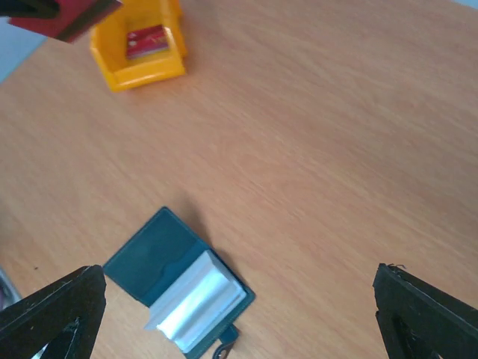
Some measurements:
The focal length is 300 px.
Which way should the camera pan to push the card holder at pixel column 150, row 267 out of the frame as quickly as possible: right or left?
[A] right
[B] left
A
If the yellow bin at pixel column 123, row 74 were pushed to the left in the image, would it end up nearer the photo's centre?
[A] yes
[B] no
B
